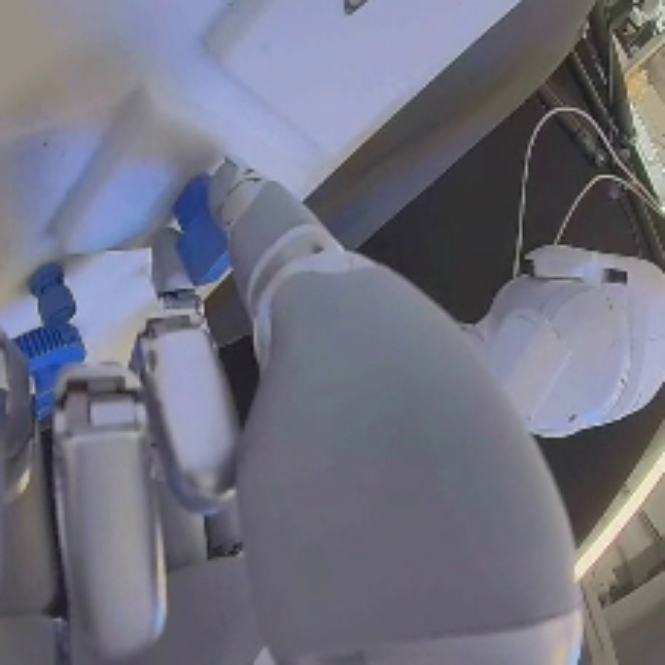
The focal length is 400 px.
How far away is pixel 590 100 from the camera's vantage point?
1.942ft

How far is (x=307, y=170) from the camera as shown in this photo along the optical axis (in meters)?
0.202

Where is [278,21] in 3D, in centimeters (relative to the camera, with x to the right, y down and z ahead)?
(-1.2, -6.5, 8.9)

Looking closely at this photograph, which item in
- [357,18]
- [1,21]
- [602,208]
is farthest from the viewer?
[602,208]

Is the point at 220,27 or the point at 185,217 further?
the point at 185,217

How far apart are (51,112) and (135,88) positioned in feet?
0.073

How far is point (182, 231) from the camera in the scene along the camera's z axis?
130 mm

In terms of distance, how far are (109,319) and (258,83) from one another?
5.57 inches

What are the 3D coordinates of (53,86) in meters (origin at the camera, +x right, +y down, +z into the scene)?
(-0.058, -0.043, 0.064)

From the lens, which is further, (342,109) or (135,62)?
(342,109)

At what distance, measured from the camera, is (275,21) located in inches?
3.50

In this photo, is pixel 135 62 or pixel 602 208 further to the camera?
pixel 602 208

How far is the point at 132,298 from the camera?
19.2 cm

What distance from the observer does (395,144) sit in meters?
0.289

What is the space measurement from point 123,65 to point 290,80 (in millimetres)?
56

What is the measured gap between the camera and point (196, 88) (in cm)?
9.8

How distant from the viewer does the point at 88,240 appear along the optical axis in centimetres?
10.8

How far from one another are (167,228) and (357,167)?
0.172 meters

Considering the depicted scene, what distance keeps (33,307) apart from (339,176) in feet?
0.662

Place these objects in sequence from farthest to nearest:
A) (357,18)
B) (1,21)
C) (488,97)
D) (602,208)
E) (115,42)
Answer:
(602,208) > (488,97) > (357,18) > (115,42) > (1,21)

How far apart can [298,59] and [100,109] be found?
0.197 ft

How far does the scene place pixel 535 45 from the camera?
310mm

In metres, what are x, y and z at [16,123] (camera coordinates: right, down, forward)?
(-0.068, -0.037, 0.063)
